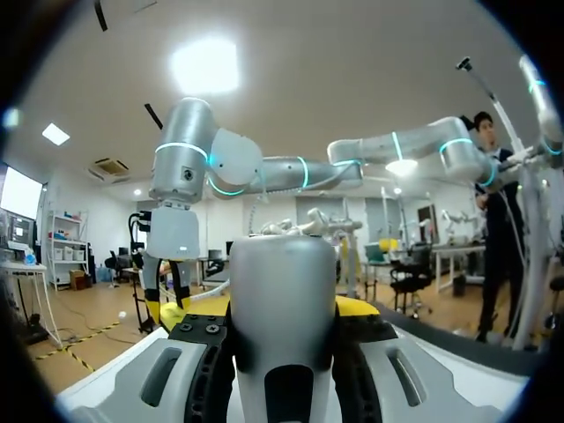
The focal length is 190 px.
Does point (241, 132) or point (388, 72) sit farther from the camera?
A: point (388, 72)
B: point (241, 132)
B
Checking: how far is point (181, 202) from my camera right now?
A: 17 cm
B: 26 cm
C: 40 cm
B
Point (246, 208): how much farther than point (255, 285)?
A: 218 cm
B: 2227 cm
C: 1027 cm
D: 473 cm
D
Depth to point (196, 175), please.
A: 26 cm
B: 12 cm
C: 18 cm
A
